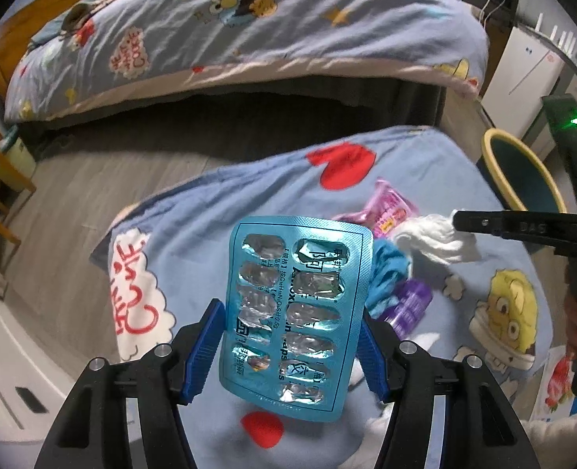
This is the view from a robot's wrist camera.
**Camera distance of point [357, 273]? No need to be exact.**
About 4 inches

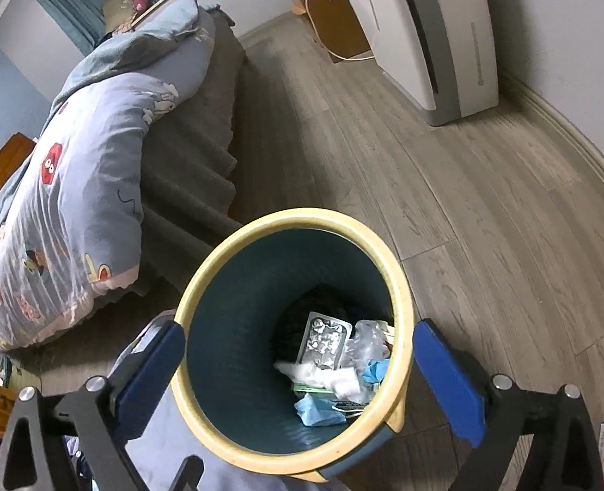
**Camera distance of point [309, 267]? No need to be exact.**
About 15 inches

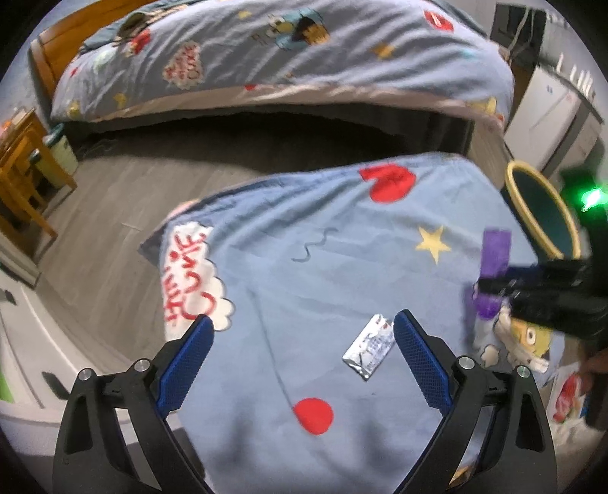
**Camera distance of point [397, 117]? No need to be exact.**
About 18 inches

